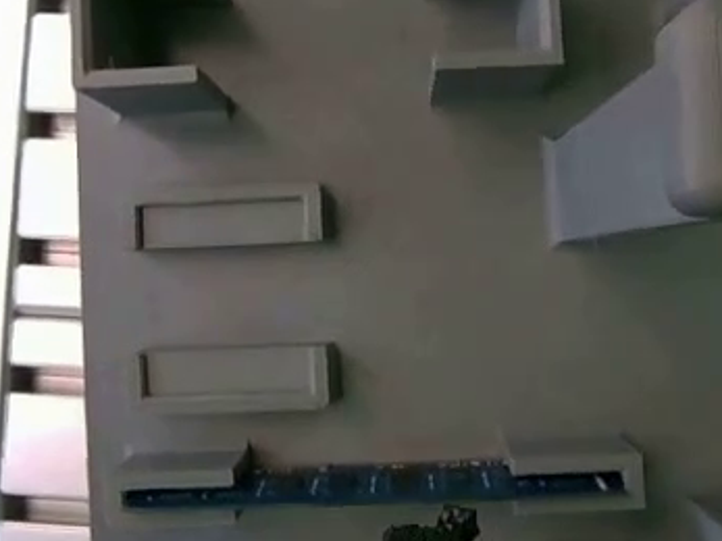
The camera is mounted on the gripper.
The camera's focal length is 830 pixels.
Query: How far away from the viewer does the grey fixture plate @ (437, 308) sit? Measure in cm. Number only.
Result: 24.5
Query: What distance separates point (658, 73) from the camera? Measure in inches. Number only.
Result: 4.7
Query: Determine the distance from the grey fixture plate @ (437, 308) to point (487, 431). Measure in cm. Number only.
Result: 3.9
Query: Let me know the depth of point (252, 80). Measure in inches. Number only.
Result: 9.7
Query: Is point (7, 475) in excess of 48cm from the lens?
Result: no
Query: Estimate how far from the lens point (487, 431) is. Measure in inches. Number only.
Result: 9.6
